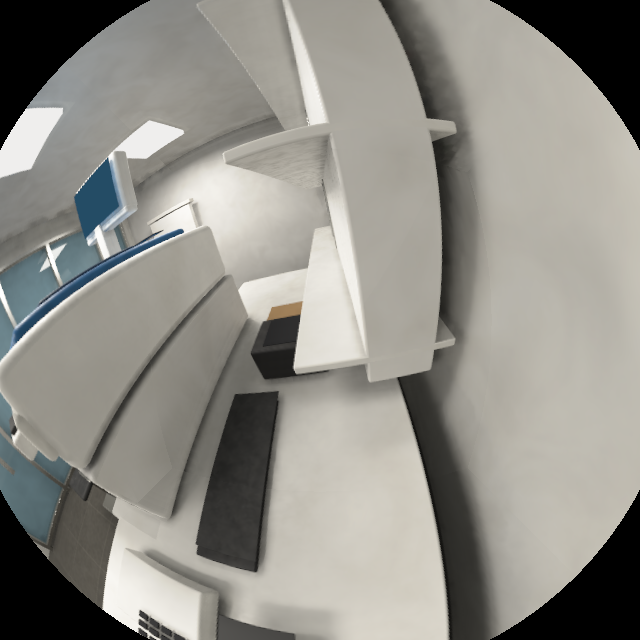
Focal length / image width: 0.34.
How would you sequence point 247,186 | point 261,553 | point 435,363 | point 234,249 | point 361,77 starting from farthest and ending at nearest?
point 234,249, point 247,186, point 435,363, point 261,553, point 361,77

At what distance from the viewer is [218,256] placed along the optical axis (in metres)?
1.264

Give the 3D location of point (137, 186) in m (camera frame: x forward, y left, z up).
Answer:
(2.548, 3.466, 2.536)

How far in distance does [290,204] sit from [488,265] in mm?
3184

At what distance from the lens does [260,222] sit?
316.5 centimetres

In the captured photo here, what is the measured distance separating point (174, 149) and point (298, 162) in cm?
325.5

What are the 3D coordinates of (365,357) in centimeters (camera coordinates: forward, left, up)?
(67.3, -14.4, -11.9)

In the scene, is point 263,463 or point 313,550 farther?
point 263,463

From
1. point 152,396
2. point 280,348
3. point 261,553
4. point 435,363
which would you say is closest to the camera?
point 261,553

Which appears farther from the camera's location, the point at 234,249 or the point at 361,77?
the point at 234,249

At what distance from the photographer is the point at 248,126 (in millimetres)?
2275

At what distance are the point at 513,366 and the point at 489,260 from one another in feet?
0.908

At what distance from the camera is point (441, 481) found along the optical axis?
83.9 centimetres

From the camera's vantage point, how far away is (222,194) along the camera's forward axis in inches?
113.05

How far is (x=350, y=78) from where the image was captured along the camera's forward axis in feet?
0.853

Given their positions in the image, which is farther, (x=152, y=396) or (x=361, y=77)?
(x=152, y=396)

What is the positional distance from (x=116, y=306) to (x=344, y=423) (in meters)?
0.899

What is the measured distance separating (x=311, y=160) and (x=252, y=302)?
1359 millimetres

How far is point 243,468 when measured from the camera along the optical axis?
595mm

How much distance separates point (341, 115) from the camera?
1.044ft

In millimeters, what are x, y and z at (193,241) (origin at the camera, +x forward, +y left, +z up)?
(999, 689, 427)

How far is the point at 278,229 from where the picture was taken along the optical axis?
323.7 centimetres

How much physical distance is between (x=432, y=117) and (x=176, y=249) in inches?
46.11
